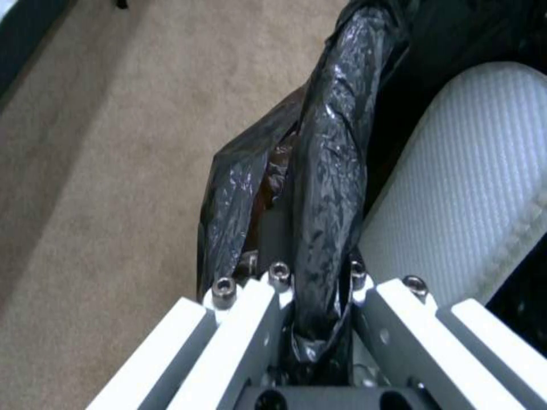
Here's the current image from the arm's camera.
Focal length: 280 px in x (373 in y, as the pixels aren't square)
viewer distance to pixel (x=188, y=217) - 614 mm.
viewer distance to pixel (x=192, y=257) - 585 mm.
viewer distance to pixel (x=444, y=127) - 183 mm.
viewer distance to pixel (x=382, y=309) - 79 mm.
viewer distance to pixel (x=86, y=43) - 674 mm.
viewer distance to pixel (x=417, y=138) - 198 mm.
